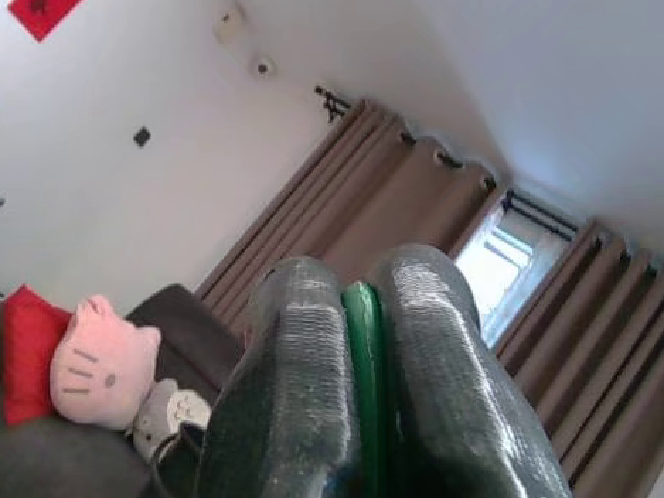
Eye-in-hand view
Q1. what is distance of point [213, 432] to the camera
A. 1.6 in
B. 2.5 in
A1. B. 2.5 in

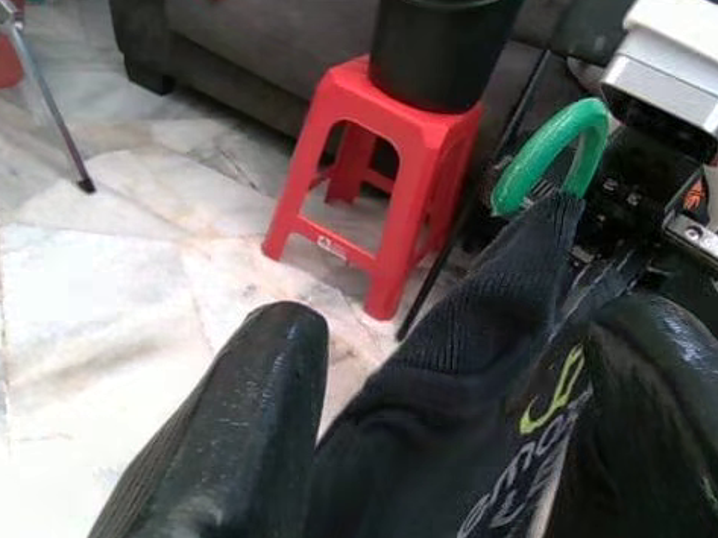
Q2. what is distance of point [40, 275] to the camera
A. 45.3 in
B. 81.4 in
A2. A. 45.3 in

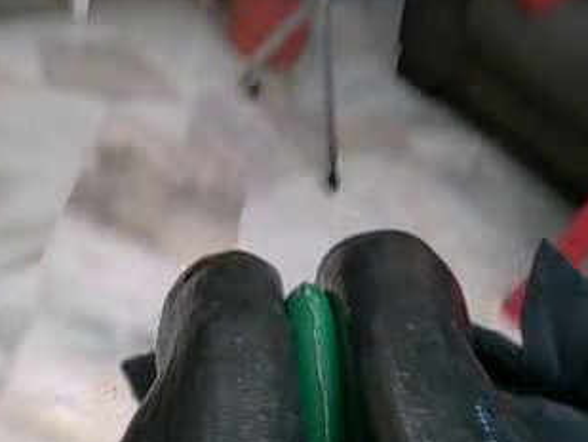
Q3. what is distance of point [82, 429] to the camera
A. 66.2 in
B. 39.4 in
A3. B. 39.4 in

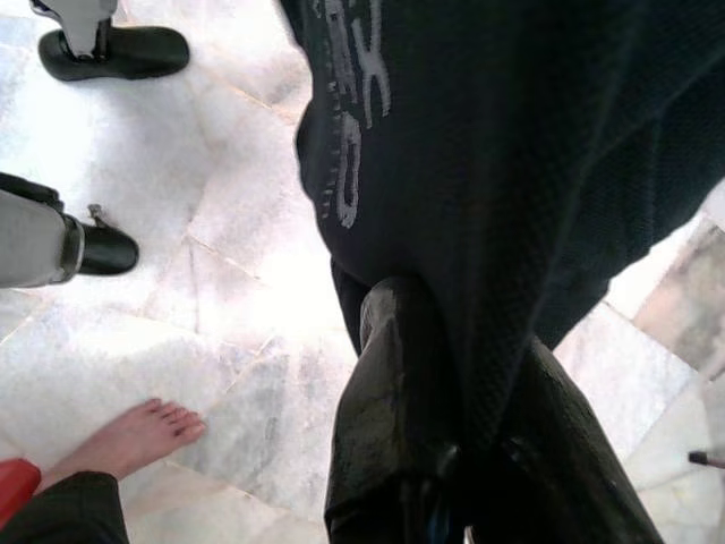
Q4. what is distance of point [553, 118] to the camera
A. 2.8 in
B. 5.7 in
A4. A. 2.8 in

